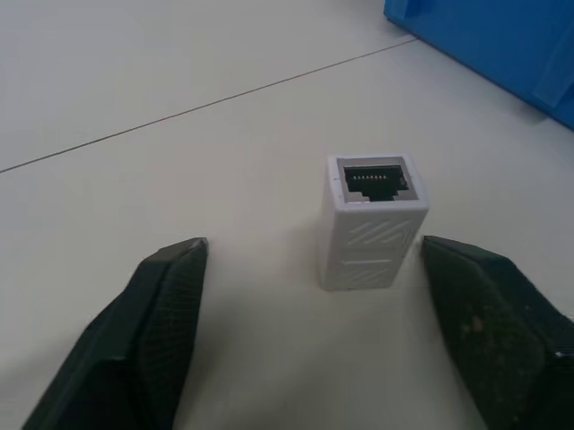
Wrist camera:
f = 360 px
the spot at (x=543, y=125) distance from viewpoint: 0.150 metres.
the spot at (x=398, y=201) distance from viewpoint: 0.078 metres.
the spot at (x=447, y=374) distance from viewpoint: 0.084 metres.
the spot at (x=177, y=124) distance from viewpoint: 0.144 metres.
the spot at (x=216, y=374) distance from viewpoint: 0.082 metres.
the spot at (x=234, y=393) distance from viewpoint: 0.079 metres.
